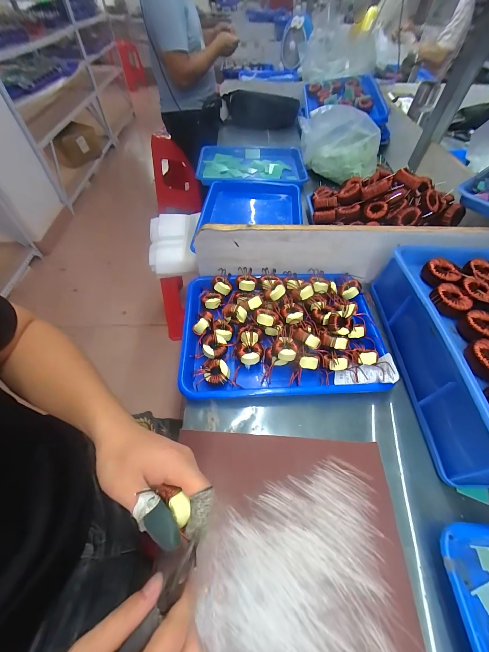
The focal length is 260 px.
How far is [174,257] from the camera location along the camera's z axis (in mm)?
971

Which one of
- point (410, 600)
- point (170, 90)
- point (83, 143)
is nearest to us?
point (410, 600)

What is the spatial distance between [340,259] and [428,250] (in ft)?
0.449

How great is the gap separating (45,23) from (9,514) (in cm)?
276.6

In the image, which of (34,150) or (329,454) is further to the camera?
(34,150)

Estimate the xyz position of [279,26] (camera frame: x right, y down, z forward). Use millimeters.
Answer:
(154, -1330, 1164)

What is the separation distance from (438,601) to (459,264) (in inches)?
17.30

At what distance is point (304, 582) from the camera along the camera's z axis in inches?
11.21

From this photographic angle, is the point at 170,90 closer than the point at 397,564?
No

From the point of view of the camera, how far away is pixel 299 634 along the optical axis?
0.263m

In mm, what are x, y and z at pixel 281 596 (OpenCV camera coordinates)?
(39, 288, 279)

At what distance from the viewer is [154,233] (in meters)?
1.053

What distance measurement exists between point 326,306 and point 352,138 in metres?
0.543

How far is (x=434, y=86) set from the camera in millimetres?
706

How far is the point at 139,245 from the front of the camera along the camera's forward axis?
5.506ft

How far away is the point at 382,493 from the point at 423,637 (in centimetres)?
12.1

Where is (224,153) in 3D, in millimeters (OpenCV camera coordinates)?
(-67, -561, 854)

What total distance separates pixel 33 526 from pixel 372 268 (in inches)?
25.38

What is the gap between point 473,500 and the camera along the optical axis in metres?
0.332

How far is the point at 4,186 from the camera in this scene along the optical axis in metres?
1.280

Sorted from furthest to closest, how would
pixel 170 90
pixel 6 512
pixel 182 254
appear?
1. pixel 170 90
2. pixel 182 254
3. pixel 6 512

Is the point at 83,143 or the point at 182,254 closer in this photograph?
the point at 182,254

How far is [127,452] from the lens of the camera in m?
0.243
